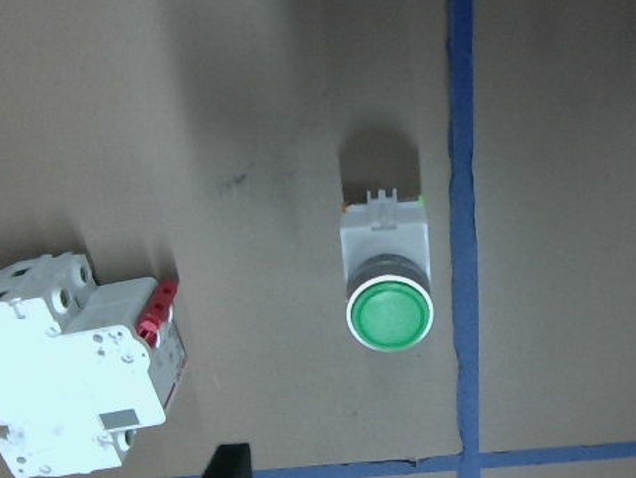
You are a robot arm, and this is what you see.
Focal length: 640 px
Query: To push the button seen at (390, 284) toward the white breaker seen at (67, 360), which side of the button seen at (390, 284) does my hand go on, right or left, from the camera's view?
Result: Right
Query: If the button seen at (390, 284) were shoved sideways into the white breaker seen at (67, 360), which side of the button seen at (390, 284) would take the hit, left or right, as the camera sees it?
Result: Left
